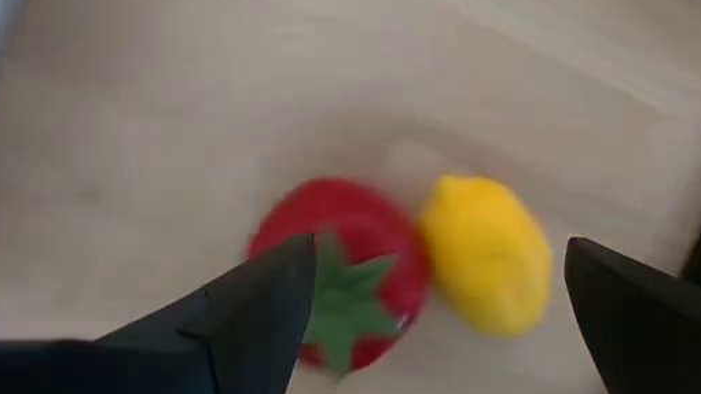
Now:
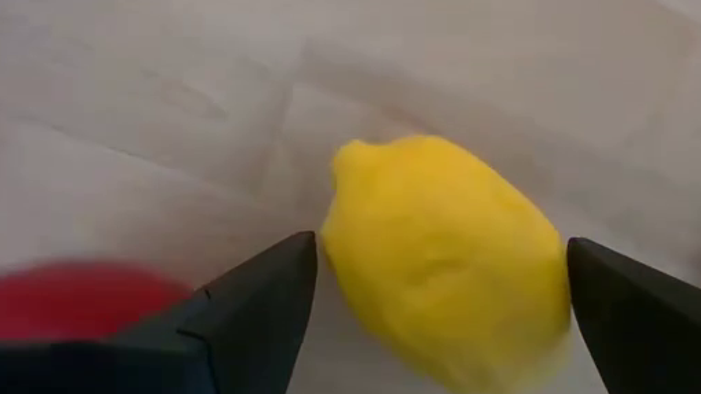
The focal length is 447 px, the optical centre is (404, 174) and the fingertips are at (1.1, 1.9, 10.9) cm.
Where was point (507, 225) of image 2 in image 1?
[526, 240]
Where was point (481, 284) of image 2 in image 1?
[514, 271]
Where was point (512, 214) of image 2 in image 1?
[527, 236]
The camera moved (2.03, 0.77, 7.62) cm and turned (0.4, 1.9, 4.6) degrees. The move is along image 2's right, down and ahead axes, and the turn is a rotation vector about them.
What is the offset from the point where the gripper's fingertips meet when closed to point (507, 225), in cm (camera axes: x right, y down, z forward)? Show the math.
Same point in image 1: (526, 240)
Lens distortion: small
With the camera's turn undone = (526, 240) rotated by (-0.4, -1.9, -4.6) degrees = (515, 233)
Parallax in x = 515 - 507 = 8 px, too small to triangulate
Depth by eye ~ 9.6 cm
Right of the camera = (x - centre x) * depth / focal length = (507 - 404) * 9.6 / 447 = 2.2 cm
Down from the camera = (y - centre y) * depth / focal length = (225 - 174) * 9.6 / 447 = 1.1 cm
From the fingertips = (right, down, depth) - fingertips = (2.2, 1.1, 9.6) - (1.1, 1.9, 10.9) = (1.1, -0.8, -1.3) cm
Between the fingers? maybe
